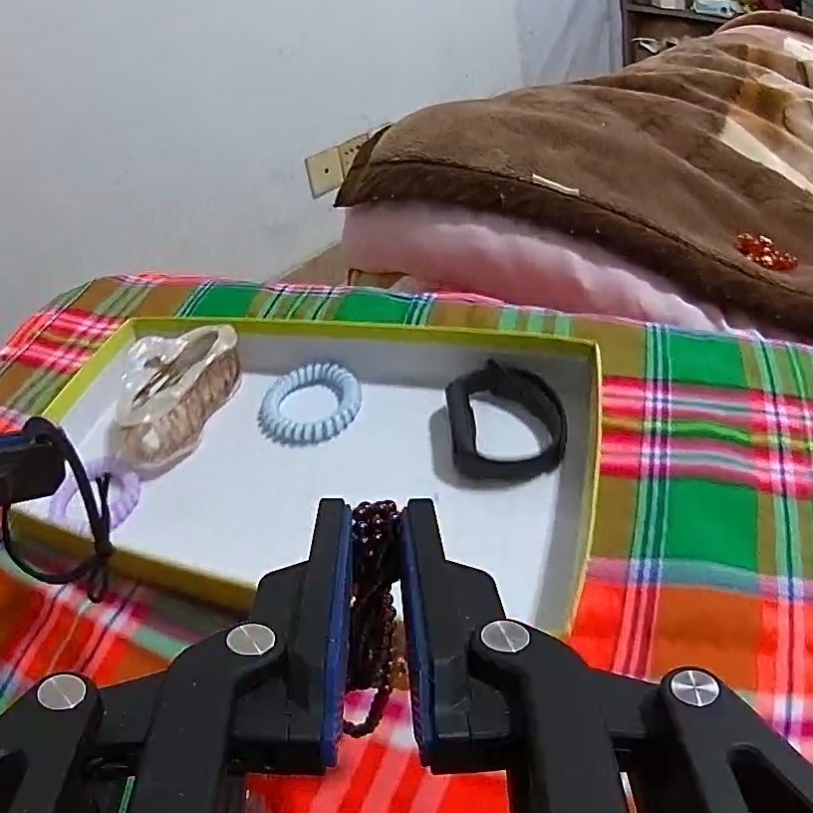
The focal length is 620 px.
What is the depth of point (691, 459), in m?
0.24
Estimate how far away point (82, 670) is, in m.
0.21
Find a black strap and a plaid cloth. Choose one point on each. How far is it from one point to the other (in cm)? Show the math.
Black strap: pixel (514, 386), depth ~ 28.8 cm
Plaid cloth: pixel (769, 525), depth ~ 21.1 cm
Difference across the image ~ 11.3 cm
Depth difference = 28.8 - 21.1 = 7.7 cm
Distance = sqrt(difference across the image**2 + depth difference**2) = sqrt(11.3**2 + 7.7**2) = 13.7 cm
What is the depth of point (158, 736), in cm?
5.9
